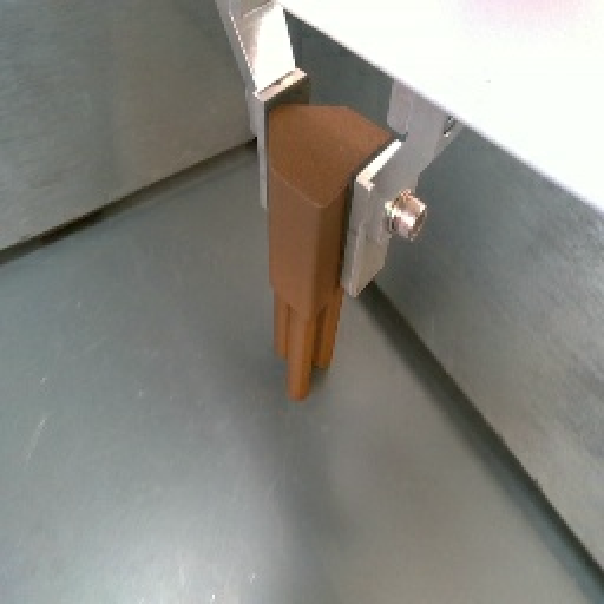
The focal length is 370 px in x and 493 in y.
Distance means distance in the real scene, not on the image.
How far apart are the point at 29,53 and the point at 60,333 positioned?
0.121 m

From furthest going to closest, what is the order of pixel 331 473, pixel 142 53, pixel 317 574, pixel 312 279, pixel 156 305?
pixel 142 53, pixel 156 305, pixel 331 473, pixel 317 574, pixel 312 279

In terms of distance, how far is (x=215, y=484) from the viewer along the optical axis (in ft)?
0.541

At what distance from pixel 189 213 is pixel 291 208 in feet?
0.481

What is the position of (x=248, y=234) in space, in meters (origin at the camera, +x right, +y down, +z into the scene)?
(-0.030, -0.034, 0.240)

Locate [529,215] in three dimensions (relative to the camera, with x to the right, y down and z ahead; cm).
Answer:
(11.3, -3.2, 17.6)

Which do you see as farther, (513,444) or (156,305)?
(156,305)

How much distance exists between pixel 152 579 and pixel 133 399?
63 millimetres

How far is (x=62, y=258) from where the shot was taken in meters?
0.219

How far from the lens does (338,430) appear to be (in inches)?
7.13

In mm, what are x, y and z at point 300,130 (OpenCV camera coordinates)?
(2, -44, 126)

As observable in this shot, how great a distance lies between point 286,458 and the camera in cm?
17.3

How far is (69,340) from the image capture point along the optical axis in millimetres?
193

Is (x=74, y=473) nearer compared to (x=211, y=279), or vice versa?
(x=74, y=473)

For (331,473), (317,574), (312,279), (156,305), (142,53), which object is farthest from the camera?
(142,53)

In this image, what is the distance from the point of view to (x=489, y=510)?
16.8cm

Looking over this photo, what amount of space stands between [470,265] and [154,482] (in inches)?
6.71

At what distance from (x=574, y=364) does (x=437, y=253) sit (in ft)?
0.233

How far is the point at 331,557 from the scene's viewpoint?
0.154m

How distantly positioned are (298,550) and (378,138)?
127 mm

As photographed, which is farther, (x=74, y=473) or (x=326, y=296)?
(x=74, y=473)

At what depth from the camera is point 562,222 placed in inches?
6.64

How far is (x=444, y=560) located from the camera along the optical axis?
15.7cm
